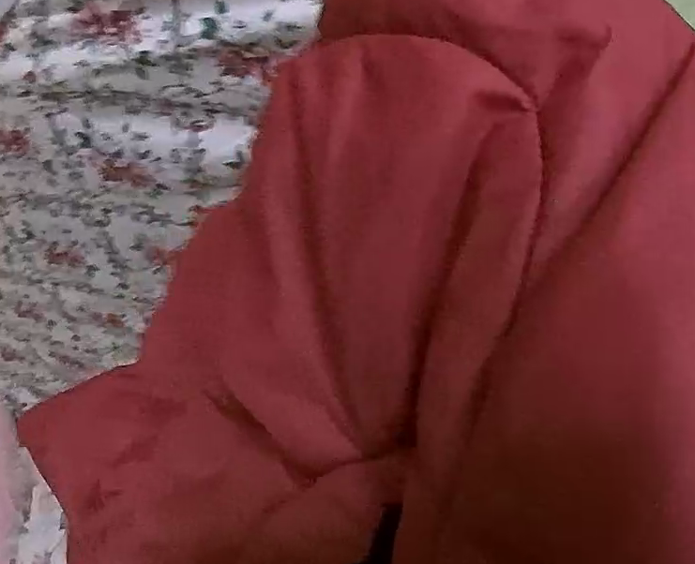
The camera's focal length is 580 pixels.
<question>Is it point column 562, row 401 or point column 83, row 319 that's closer to the camera?</question>
<answer>Point column 562, row 401 is closest.</answer>
<question>Estimate the camera's range to point column 195, row 128.</question>
<answer>About 39.8 centimeters.</answer>
<question>How far back from the lens is point column 167, row 244?</question>
<answer>Looks like 49.3 centimeters.</answer>
